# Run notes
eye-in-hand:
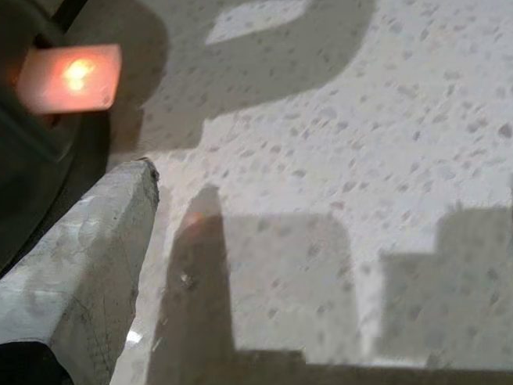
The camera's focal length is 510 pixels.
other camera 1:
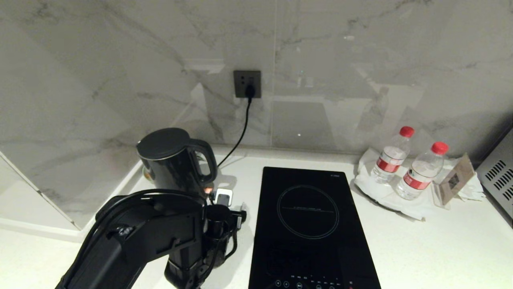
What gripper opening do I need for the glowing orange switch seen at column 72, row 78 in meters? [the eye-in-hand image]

0.016

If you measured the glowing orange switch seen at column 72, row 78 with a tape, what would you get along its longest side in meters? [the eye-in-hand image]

0.025

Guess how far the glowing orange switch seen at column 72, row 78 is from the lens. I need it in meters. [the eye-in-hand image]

0.126

